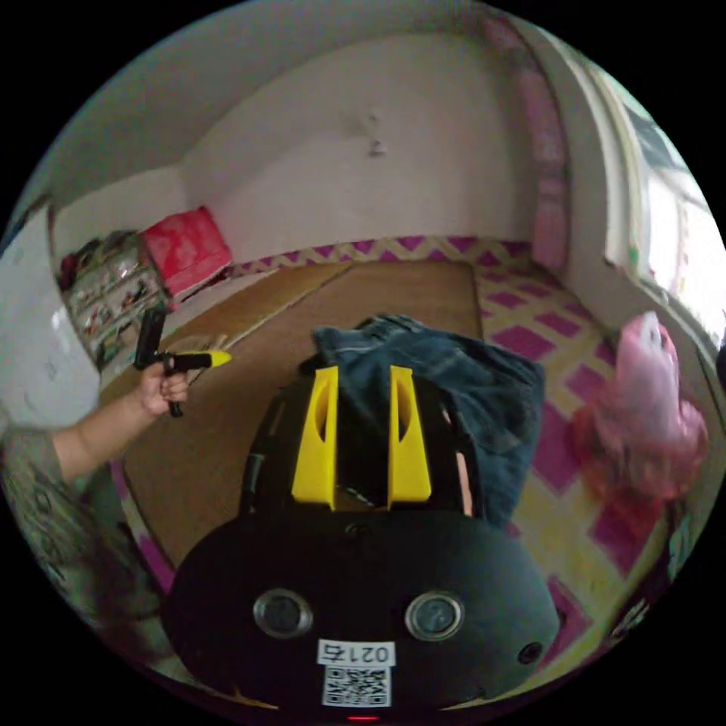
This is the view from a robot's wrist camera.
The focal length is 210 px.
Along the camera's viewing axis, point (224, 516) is 36.4 cm out.
